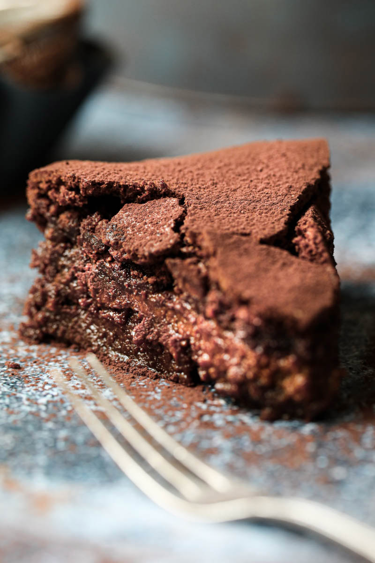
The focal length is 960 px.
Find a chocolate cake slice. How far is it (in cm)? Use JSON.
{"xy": [196, 270], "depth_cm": 22.9}
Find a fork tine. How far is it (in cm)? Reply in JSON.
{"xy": [161, 433], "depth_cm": 21.6}
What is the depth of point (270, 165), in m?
0.28
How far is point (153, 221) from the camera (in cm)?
24.3
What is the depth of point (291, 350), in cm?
21.6
